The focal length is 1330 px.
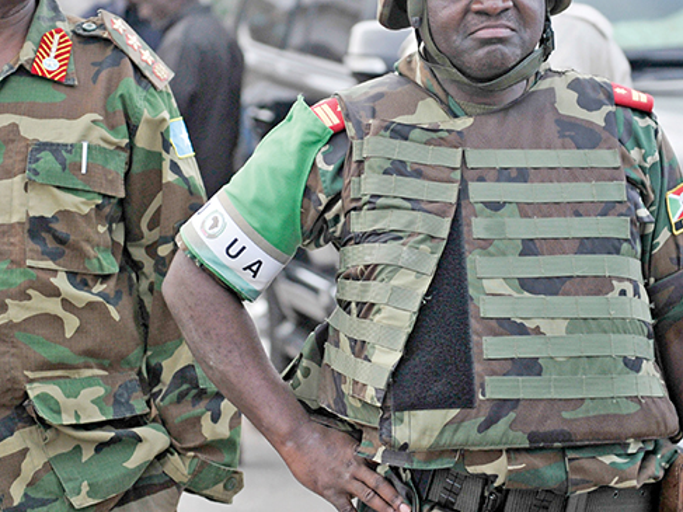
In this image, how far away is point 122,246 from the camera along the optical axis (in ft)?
9.44

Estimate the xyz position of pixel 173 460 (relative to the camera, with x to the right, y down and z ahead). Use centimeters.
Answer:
(-36, 43, 282)

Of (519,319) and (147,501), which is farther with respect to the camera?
(147,501)

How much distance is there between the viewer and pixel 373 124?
7.84 feet

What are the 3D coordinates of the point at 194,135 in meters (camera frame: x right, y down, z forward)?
(-0.71, -0.58, 6.40)

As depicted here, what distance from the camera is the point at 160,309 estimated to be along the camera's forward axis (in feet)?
9.38

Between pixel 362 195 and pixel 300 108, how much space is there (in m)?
0.21

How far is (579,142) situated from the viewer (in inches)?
93.8

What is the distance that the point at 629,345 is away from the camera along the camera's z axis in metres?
2.31

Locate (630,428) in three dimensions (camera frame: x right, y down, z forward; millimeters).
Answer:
(493, 294, 2284)

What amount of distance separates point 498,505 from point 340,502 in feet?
0.95

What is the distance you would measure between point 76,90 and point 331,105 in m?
0.68

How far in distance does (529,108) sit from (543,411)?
1.83 feet

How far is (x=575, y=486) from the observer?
2255 millimetres

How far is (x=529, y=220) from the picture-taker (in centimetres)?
233

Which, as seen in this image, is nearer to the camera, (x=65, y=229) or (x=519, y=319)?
(x=519, y=319)

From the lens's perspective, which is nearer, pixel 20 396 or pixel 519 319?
pixel 519 319

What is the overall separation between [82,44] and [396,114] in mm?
853

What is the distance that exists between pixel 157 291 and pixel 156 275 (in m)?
0.03

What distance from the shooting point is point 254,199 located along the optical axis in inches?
94.6

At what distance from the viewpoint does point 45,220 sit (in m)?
2.74
